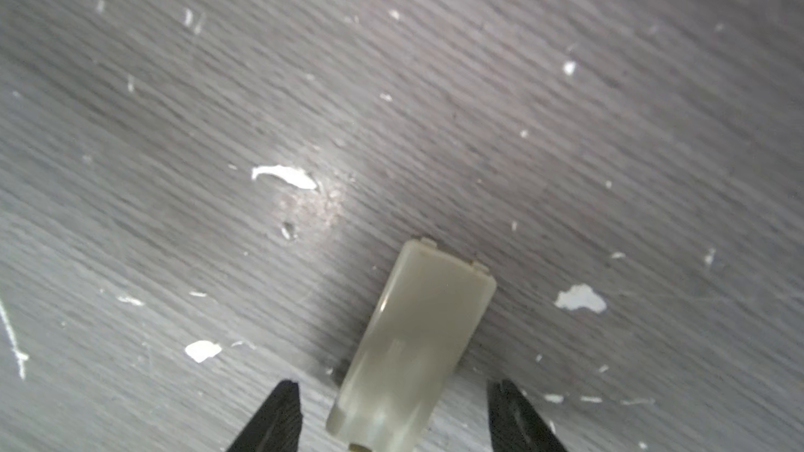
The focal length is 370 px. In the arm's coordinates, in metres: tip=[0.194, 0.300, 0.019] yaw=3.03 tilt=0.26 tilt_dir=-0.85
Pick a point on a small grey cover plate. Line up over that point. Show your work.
Small grey cover plate: pixel (410, 350)
Where the gripper would land: (392, 398)
Offset right in the picture ≈ 0.005 m
Offset up in the picture ≈ 0.014 m
Picture right, in the arm's axes = (cos(yaw), sin(yaw)) = (cos(3.03), sin(3.03)) = (-0.994, 0.111)
Picture up, in the arm's axes = (-sin(yaw), cos(yaw)) = (-0.111, -0.994)
Move = offset right · picture right + offset up · picture up = 0.005 · (-0.994, 0.111) + 0.014 · (-0.111, -0.994) = (-0.007, -0.013) m
Target = tip + move = (0.194, 0.300) + (-0.007, -0.013) = (0.187, 0.287) m
Length of the move = √((-0.007)² + (-0.013)²) = 0.015 m
Lined up to begin with (within 0.02 m)? 0.015 < 0.02, so yes
